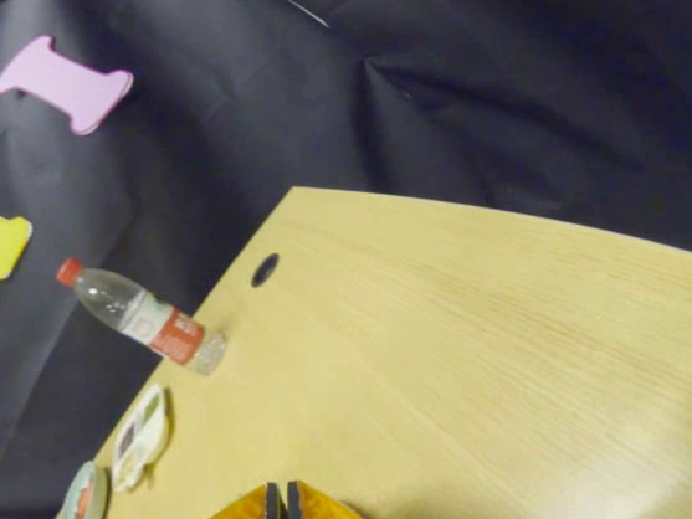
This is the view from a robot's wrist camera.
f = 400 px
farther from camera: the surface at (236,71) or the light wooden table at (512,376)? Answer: surface at (236,71)
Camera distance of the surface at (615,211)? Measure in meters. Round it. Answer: 0.68
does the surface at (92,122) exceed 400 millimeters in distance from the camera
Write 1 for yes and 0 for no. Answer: 1
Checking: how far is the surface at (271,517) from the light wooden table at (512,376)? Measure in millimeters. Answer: 139
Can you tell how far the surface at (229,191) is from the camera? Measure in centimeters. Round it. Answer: 80
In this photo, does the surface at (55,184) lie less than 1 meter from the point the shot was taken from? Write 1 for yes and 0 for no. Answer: 1
